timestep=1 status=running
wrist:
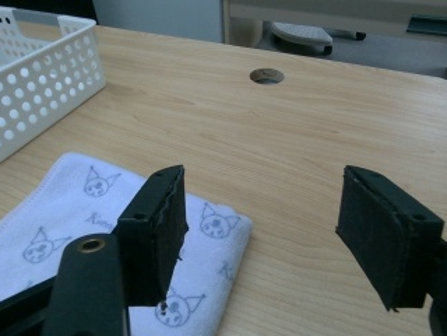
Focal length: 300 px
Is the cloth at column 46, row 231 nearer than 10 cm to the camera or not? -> Nope.
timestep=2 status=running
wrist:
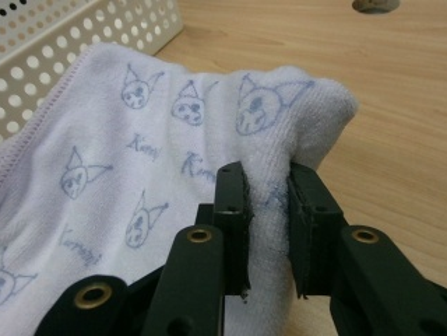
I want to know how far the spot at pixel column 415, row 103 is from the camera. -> The spot at pixel column 415, row 103 sits about 22.9 cm away.
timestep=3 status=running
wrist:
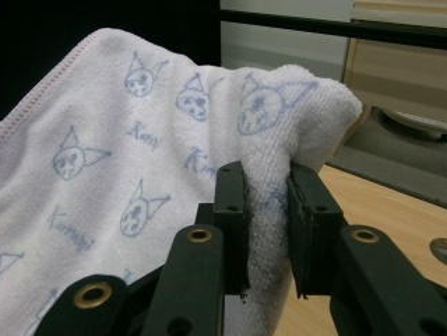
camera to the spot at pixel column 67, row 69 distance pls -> Somewhere near 16.7 cm.
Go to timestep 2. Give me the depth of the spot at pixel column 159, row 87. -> Approximately 16.4 cm.
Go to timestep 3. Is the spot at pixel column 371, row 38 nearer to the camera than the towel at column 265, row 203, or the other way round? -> The towel at column 265, row 203 is closest.
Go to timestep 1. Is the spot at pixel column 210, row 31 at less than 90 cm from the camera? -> Nope.
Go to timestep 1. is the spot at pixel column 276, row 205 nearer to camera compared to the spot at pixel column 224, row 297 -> Nope.
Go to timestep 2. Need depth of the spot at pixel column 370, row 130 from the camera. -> 22.1 cm from the camera.
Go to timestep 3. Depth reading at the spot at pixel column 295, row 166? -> Maybe 9.9 cm.
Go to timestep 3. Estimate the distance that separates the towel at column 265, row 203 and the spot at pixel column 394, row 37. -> That's roughly 108.8 cm.
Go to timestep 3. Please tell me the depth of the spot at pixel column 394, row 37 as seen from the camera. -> 93.8 cm or so.
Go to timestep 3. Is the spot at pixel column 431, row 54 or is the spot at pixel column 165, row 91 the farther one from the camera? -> the spot at pixel column 431, row 54
